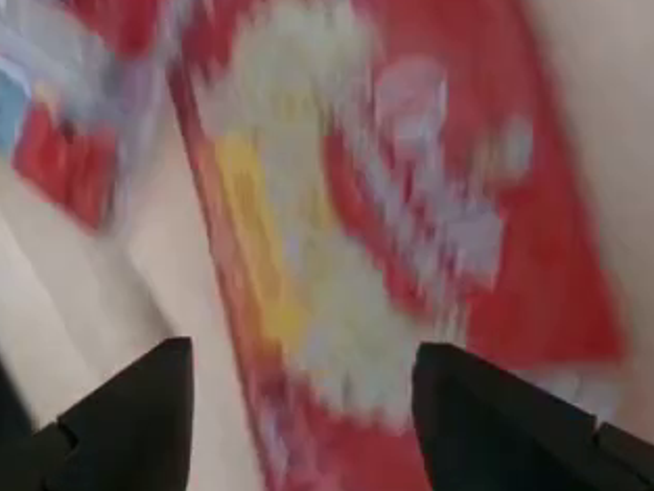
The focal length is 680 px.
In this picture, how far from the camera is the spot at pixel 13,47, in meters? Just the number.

0.223

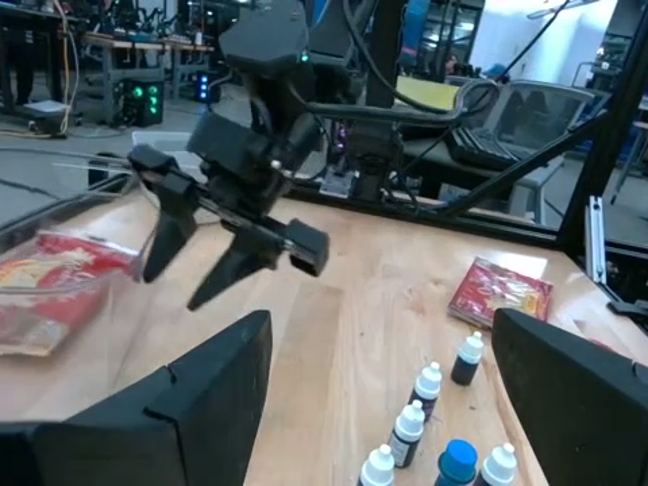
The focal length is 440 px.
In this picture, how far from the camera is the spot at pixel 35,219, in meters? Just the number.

0.512

